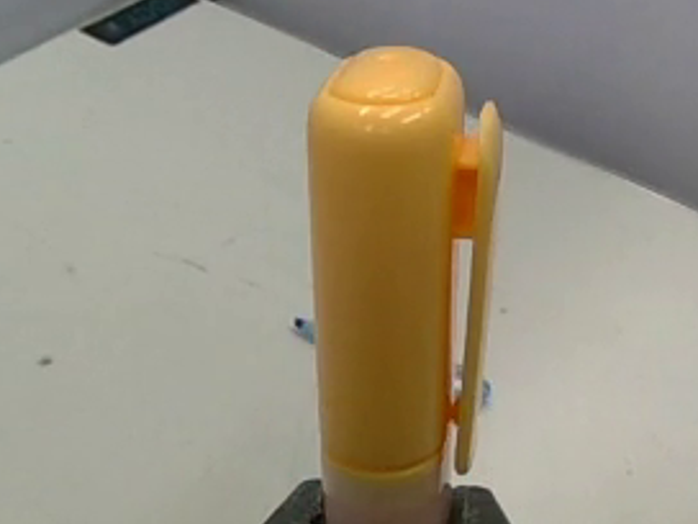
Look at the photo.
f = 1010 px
### Give the depth of the point at column 427, row 196 relative to the camera. (Unit: centimeters) No need to be exact.
Somewhere near 10 centimeters.

### What distance separates the yellow-orange capped marker at column 393, row 283 from the camera in centimeters? No need to be exact.
Its depth is about 10 centimeters.

### For this image, is the point at column 393, row 471 less than 20 centimeters away from the camera?
yes

### Find the distance between the point at column 268, row 109 and the yellow-orange capped marker at column 393, row 283. (Unit: centimeters) No need to be exact.
Just about 67 centimeters.

### Can you tell how far the point at column 565, row 381 is from the camera in centimeters? No need to be exact.
Depth: 58 centimeters.

### I'd like the distance from the camera to the point at column 232, row 407. (Unit: centimeters) No need to be exact.
Somewhere near 53 centimeters.

### Quick one: the point at column 268, row 109 nearer the lens than the point at column 160, row 288?
no

### Can you tell how far the point at column 224, row 191 is from the camera in centimeters? No need to be exact.
Estimated at 67 centimeters.

